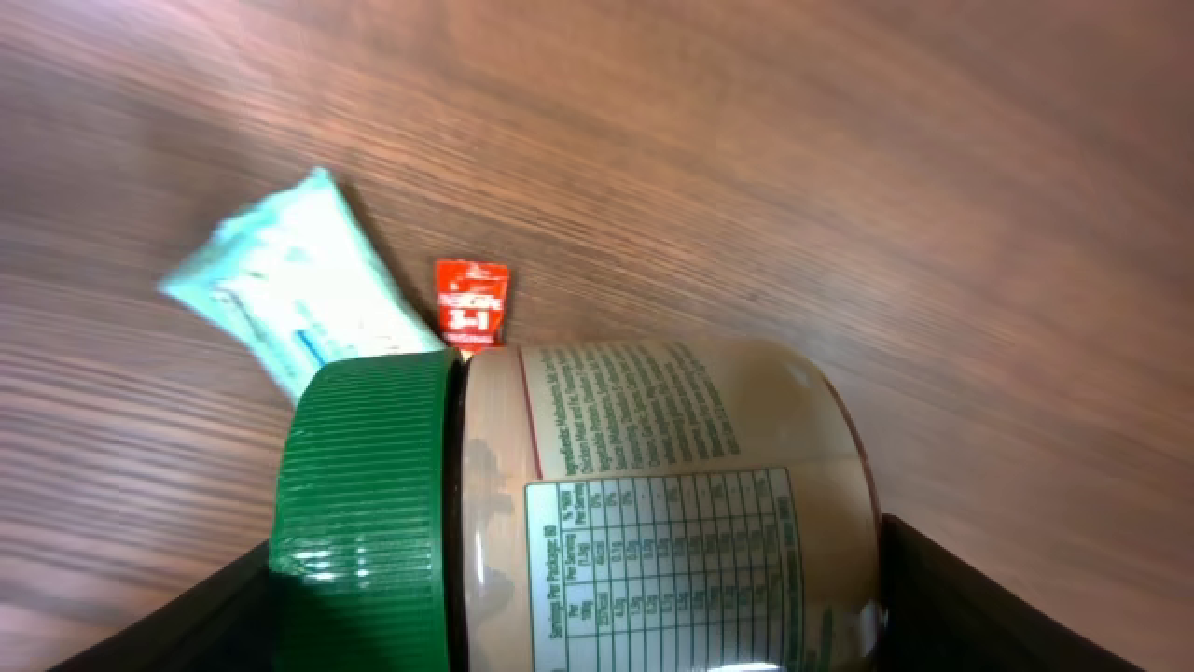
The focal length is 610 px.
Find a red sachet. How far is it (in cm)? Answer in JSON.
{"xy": [471, 282], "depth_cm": 28.8}
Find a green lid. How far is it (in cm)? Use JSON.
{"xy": [359, 523], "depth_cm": 7.3}
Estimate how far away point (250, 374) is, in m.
0.289
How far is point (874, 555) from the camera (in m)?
0.078
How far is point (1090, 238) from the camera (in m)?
0.370
